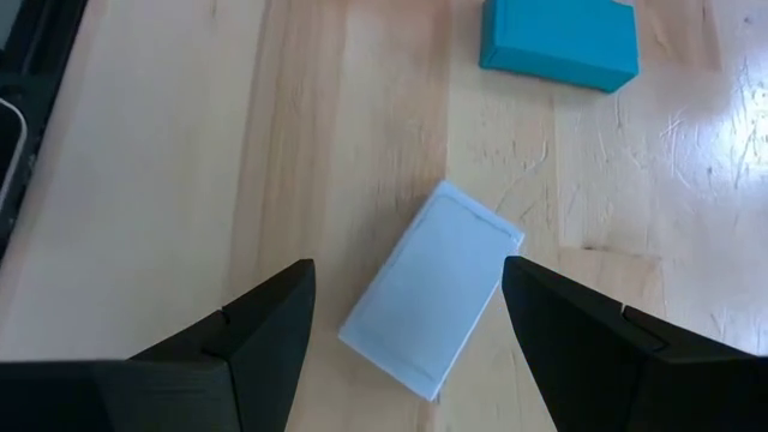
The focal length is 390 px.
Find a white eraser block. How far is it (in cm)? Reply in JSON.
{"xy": [414, 316], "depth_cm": 12.1}
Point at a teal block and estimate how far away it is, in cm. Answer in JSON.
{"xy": [564, 41], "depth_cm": 15.5}
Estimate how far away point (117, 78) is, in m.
0.142
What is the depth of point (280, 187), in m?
0.141
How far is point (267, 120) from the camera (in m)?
0.146
